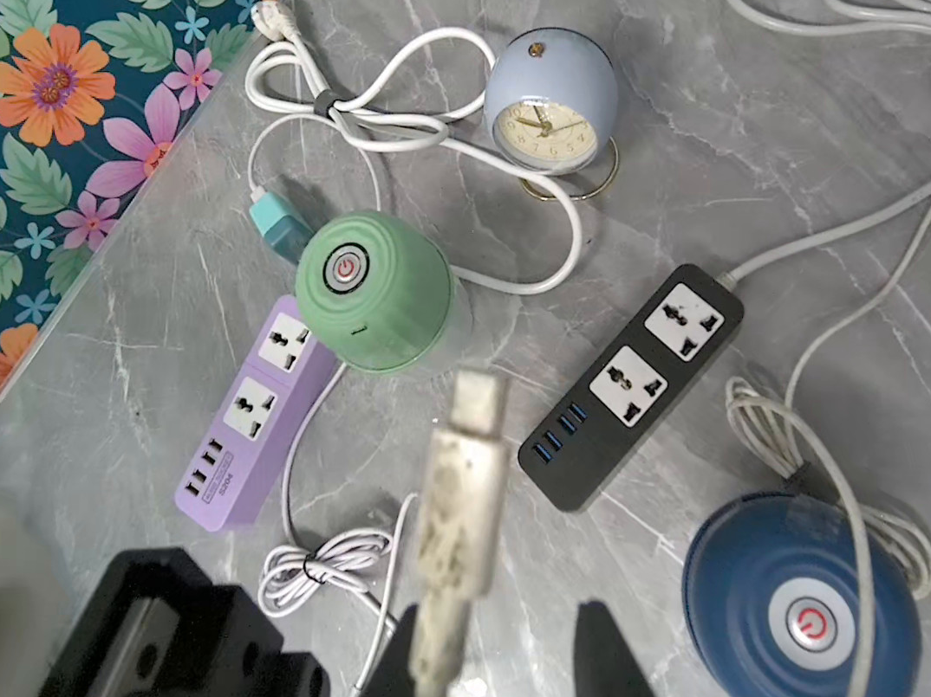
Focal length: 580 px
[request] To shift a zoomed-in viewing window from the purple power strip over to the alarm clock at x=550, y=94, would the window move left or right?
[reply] right
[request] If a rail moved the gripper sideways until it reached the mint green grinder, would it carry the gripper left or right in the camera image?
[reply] left
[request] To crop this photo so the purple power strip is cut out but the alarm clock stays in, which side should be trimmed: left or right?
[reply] left
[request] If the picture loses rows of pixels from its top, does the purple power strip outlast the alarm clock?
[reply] yes
